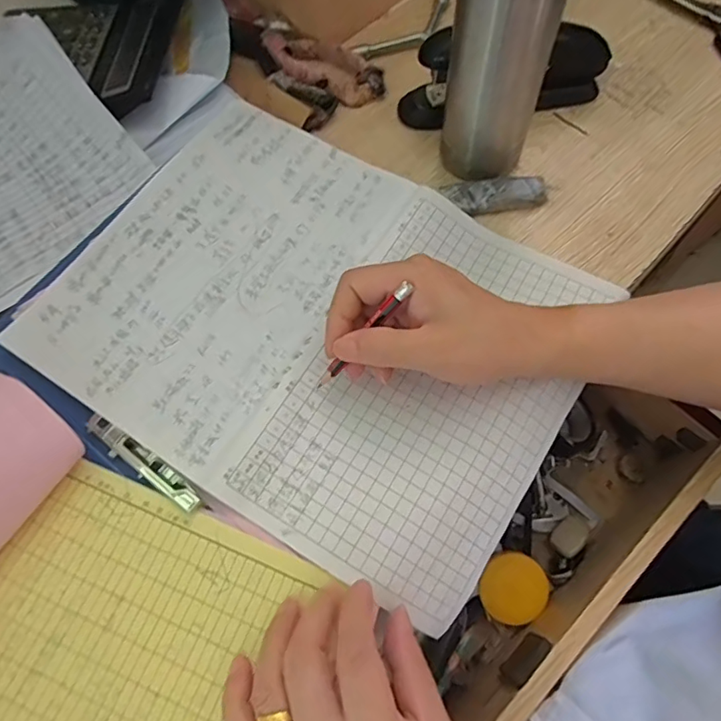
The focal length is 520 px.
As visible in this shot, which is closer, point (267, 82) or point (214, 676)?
point (214, 676)

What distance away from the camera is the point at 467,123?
0.369 metres

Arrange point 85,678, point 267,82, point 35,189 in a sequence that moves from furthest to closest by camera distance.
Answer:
1. point 267,82
2. point 35,189
3. point 85,678

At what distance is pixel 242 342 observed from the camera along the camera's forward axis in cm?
34.6

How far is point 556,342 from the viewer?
0.288 meters

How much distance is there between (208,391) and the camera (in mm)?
334

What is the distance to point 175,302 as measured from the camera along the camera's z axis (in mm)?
361

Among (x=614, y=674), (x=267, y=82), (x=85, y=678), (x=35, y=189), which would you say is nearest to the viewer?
(x=85, y=678)

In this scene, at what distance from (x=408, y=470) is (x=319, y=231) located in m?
0.183

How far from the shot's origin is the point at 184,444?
31.9cm

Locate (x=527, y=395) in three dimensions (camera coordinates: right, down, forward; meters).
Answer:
(0.108, 0.023, 0.333)

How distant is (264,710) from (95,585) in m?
0.124

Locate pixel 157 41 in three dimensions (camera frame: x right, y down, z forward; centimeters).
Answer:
(-16.8, -26.4, 42.9)

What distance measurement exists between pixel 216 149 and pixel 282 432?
0.231 metres

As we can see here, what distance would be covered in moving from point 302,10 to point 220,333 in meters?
0.311

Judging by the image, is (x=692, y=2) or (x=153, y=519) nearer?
(x=153, y=519)

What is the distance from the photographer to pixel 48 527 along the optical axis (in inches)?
12.08

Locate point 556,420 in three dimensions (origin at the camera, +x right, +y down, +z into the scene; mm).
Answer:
(128, 39, 338)

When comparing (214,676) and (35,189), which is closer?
(214,676)

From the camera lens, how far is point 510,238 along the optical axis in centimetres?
38.5

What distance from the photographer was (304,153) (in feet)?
1.329

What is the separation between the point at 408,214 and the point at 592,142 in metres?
0.176

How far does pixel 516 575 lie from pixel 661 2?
0.527 metres
